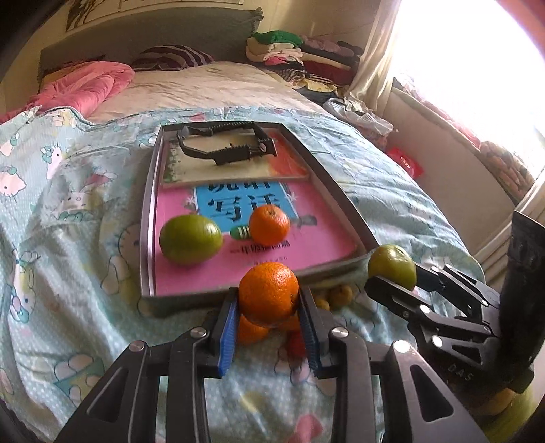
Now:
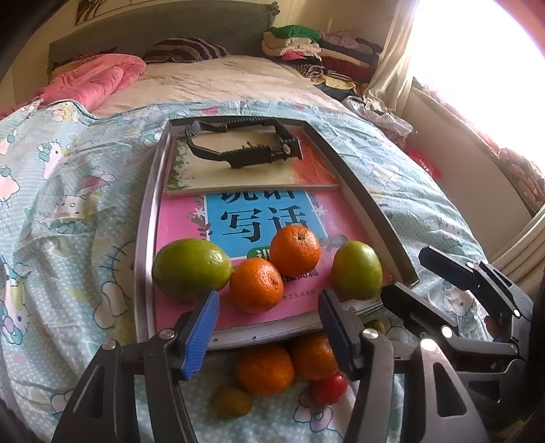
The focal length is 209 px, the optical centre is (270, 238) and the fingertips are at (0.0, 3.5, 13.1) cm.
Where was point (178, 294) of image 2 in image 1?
[176, 259]
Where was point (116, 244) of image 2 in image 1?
[121, 226]
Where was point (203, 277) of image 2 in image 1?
[198, 245]
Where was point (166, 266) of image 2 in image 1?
[167, 239]
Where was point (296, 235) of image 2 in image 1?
[267, 212]
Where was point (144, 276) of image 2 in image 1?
[147, 248]
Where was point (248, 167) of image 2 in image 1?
[231, 163]
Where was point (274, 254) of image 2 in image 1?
[251, 229]
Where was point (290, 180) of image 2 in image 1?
[266, 173]
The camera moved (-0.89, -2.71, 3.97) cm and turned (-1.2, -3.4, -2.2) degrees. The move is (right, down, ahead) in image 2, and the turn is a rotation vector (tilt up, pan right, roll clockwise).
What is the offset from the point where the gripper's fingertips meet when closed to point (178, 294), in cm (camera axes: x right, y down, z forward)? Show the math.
Same point in image 1: (176, 259)
Lens distortion: too large to triangulate
Depth by eye: about 12.4 cm
Right of the camera: about -6.0 cm
Down from the camera: about 3.6 cm
Offset = (right, down, depth) - fingertips = (-6.0, 3.6, 12.4) - (0.0, 3.5, 13.1) = (-6.0, 0.1, -0.7) cm
Between the fingers? no
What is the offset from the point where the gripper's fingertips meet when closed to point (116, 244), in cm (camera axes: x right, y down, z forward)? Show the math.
Same point in image 1: (121, 226)
Lens distortion: too large to triangulate
Depth by eye: about 14.7 cm
Right of the camera: about -13.5 cm
Down from the camera: about 0.5 cm
Offset = (right, down, depth) - fingertips = (-13.5, 0.5, 14.7) - (0.0, 3.5, 13.1) = (-13.5, -3.0, 1.6) cm
Between the fingers? no
